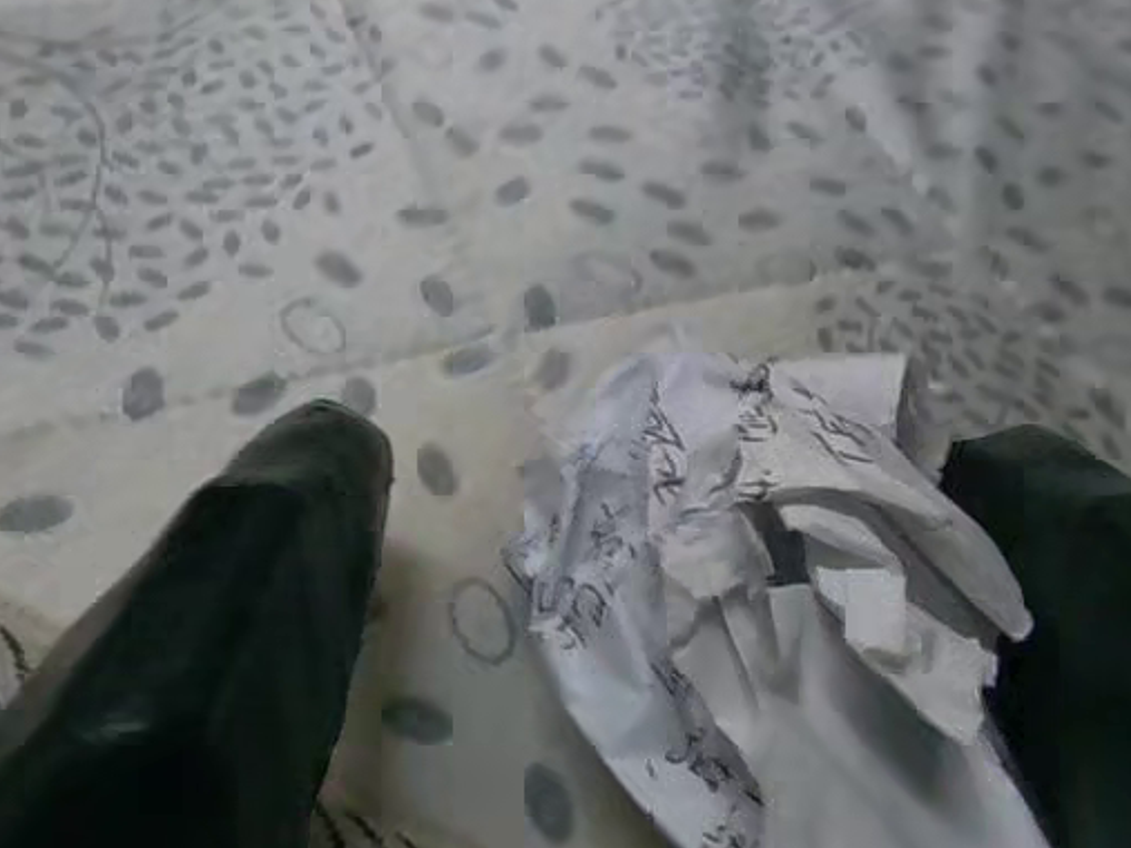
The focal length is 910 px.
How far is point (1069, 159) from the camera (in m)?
0.20
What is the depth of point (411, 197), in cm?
15.6
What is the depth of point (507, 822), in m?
0.10
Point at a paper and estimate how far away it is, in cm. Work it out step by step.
Pixel: (737, 541)
Edges: (572, 713), (1029, 622)
Size in pixels = sqrt((1029 - 572)^2 + (713 - 622)^2) = 466 px
Real size ≈ 4.3 cm
Depth = focal length * real size / size in pixels = 910 * 4.3 / 466 = 8.4 cm
